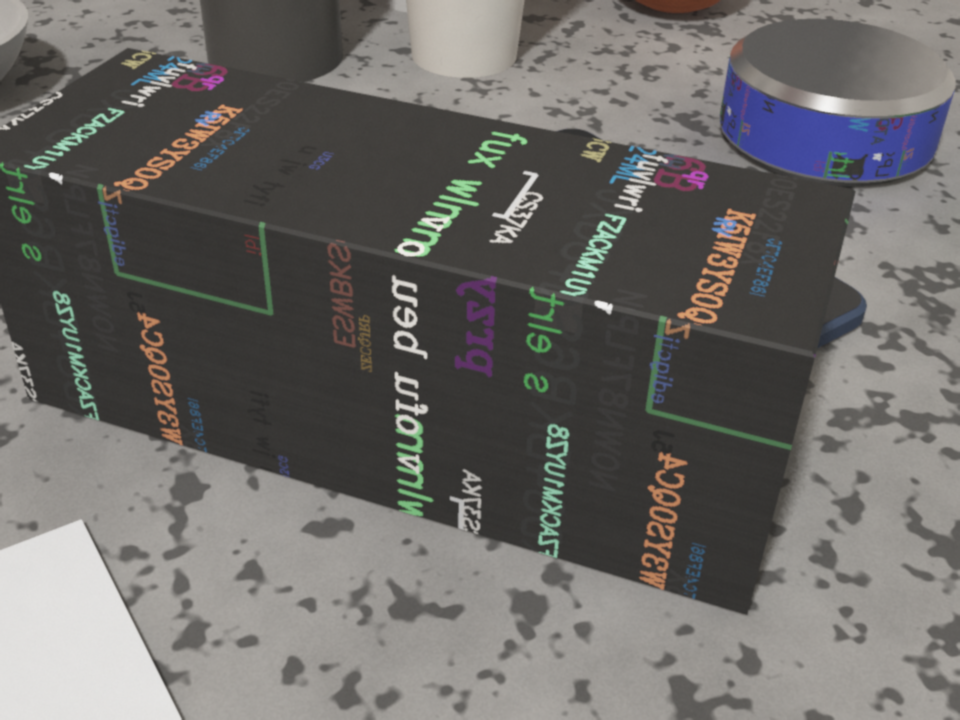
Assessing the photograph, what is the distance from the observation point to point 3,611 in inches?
10.22

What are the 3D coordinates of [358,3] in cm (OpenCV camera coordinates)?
(-6.0, -17.6, 56.2)

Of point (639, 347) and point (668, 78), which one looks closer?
point (639, 347)

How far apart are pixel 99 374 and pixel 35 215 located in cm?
4.8

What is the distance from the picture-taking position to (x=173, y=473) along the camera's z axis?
0.30 meters

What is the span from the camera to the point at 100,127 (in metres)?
0.28

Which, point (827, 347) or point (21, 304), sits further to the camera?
point (827, 347)

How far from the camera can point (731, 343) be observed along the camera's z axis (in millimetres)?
223

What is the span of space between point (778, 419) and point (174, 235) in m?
0.14

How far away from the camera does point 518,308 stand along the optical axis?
9.36 inches

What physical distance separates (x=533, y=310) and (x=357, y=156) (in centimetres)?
6.9

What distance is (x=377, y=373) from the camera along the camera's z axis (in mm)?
264

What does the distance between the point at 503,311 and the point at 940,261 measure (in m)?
0.21

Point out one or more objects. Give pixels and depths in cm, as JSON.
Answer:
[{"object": "box", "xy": [424, 308], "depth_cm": 24.7}]

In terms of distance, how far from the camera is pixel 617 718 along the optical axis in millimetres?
244

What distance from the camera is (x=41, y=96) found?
1.550 ft

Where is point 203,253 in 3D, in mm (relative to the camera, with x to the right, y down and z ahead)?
(-64, -25, 262)

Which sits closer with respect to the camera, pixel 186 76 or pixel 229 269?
pixel 229 269
